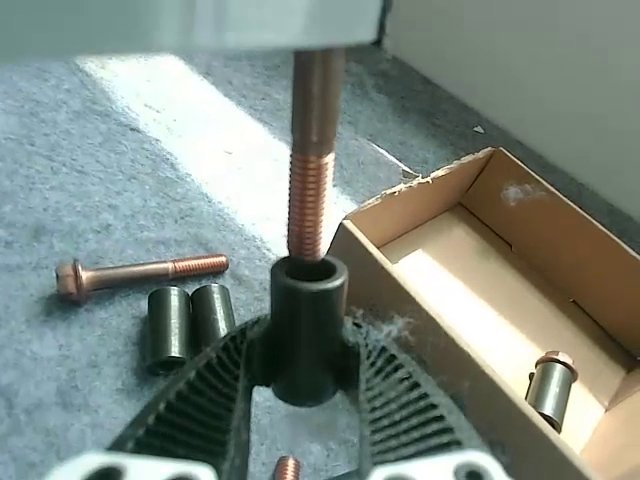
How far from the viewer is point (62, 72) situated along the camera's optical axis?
11.87 inches

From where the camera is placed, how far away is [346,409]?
0.205 metres

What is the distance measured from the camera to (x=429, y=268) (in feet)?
0.917

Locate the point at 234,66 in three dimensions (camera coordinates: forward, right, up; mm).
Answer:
(370, -80, 142)

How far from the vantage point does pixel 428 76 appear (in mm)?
472

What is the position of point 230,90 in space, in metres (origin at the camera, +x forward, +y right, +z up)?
(0.346, -0.077, 0.115)

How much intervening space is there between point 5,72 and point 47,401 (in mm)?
226

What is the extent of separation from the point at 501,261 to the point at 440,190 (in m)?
0.067

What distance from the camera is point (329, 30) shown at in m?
0.069

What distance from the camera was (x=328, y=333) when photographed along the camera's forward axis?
0.106 meters

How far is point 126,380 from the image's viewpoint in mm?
185

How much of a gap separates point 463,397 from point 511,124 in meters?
0.330

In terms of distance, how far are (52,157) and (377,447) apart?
0.819 feet

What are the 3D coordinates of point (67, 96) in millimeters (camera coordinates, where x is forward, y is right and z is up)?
(287, -167, 91)

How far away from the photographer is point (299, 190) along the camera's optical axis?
0.101 metres

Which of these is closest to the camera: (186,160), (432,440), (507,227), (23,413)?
(432,440)

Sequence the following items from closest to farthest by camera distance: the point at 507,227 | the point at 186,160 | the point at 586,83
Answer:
1. the point at 186,160
2. the point at 507,227
3. the point at 586,83

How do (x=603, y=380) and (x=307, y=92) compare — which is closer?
(x=307, y=92)

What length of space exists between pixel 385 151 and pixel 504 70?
0.162m

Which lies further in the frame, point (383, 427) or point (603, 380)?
point (603, 380)

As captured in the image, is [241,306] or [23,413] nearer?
[23,413]

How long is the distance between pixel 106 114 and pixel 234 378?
0.822ft

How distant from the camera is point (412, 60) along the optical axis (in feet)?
1.556
